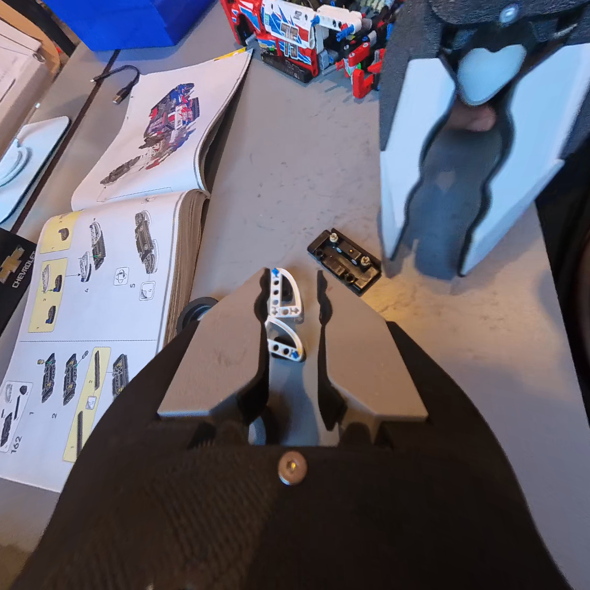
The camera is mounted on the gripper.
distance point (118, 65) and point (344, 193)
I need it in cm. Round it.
55 cm
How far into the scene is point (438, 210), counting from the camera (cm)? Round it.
19 cm
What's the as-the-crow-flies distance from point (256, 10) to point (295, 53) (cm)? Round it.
7 cm
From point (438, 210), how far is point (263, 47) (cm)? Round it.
31 cm
